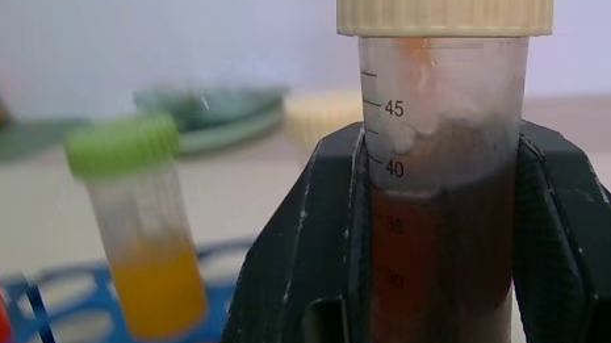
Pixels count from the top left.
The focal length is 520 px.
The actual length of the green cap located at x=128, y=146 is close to 3cm.
